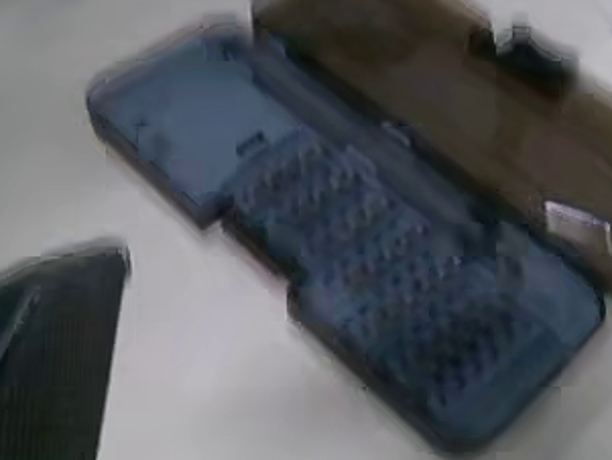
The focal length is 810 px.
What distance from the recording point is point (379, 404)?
25.4cm

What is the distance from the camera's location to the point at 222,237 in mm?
291

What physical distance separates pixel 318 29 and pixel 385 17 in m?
0.033

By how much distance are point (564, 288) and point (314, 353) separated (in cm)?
8.9

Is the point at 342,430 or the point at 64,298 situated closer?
the point at 64,298

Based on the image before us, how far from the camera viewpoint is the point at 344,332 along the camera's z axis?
260 millimetres

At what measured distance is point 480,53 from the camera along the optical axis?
1.155 feet

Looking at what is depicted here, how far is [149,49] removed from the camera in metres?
0.351

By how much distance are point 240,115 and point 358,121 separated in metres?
0.047

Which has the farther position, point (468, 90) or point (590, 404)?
point (468, 90)

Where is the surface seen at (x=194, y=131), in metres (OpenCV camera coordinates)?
(-0.043, -0.038, 0.309)

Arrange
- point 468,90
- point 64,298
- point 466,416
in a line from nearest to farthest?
point 64,298 → point 466,416 → point 468,90

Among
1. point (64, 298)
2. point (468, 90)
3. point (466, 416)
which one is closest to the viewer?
point (64, 298)

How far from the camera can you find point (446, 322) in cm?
26.4

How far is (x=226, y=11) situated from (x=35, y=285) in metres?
0.313

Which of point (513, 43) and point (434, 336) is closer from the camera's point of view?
point (434, 336)

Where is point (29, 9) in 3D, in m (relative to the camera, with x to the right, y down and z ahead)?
(-0.126, -0.101, 0.362)

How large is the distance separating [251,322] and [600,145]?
0.161 metres

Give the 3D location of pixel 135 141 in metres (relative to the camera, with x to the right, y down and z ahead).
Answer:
(-0.065, -0.034, 0.302)

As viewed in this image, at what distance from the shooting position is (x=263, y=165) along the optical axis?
0.301 metres

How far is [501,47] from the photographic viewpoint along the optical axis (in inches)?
14.08

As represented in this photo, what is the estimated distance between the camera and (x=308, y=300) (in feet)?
0.874

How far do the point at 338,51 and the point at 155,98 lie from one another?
0.272 feet
